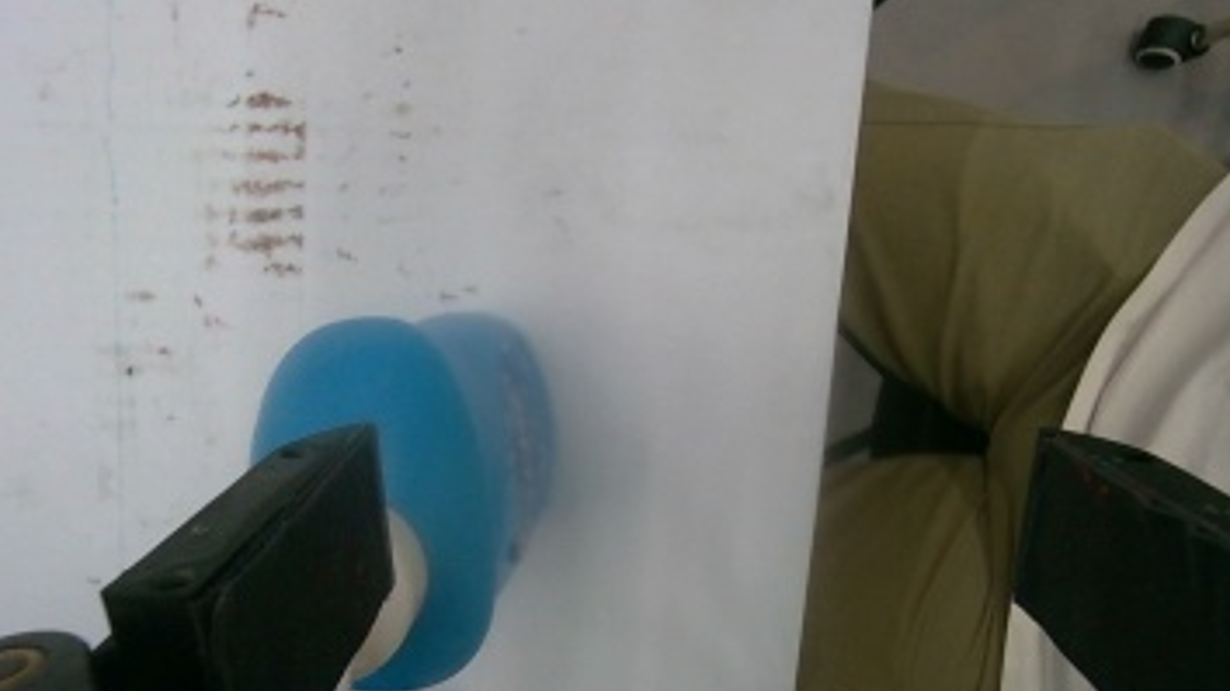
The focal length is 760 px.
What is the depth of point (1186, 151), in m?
0.398
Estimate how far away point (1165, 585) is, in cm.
7.4
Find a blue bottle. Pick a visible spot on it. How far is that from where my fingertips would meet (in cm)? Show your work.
Where the fingertips would meet: at (689, 461), depth ~ 11.4 cm
Blue bottle: at (439, 380), depth ~ 15.3 cm
Forward = object depth - fingertip depth = 15.3 - 11.4 = 3.9 cm
Right of the fingertips ~ -4.7 cm
Down from the fingertips ~ -1.4 cm
Straight-line distance = sqrt(forward**2 + right**2 + down**2) = sqrt(3.9**2 + (-4.7)**2 + (-1.4)**2) = 6.3 cm
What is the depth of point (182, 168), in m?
0.280
